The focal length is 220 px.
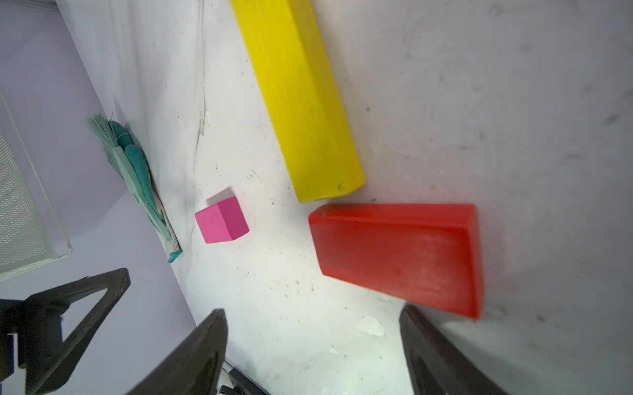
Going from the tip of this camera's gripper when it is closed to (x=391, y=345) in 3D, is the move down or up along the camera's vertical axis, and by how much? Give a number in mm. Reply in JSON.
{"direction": "down", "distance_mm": 19}

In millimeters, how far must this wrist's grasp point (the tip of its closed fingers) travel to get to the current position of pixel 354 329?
42

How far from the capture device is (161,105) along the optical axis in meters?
0.21

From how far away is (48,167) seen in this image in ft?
1.33

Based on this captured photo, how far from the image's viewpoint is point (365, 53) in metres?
0.08

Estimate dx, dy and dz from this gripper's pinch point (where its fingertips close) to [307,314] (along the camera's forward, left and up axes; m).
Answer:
(0.057, 0.004, -0.027)

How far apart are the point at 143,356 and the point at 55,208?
0.32 metres

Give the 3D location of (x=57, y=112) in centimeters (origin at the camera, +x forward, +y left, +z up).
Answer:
(41.9, 48.3, 14.3)

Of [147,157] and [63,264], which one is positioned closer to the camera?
[147,157]

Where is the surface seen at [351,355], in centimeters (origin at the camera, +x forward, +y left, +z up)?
(13.2, -2.3, -9.0)

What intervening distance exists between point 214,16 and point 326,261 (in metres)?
0.14

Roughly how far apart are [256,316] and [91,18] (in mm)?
421

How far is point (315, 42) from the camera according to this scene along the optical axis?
8.0cm

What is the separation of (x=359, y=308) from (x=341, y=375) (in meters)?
0.06

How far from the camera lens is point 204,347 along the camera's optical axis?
7.7cm

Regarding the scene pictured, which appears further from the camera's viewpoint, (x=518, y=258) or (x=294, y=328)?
(x=294, y=328)

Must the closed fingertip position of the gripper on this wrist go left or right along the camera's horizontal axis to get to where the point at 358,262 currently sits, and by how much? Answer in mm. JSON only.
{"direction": "right", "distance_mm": 17}

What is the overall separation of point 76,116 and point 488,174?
64.7cm

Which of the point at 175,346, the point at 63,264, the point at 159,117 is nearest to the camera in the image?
the point at 159,117

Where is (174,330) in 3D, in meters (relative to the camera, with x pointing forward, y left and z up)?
(0.498, 0.309, -0.288)

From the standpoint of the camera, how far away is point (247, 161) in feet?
0.47

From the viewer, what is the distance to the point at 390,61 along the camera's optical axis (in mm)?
71

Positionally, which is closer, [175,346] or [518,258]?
[518,258]

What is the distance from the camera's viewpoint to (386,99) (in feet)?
0.25

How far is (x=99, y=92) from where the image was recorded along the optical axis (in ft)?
1.37

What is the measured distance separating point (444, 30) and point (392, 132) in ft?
0.09

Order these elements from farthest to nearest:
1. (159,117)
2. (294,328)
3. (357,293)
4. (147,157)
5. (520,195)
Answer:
(147,157) → (159,117) → (294,328) → (357,293) → (520,195)
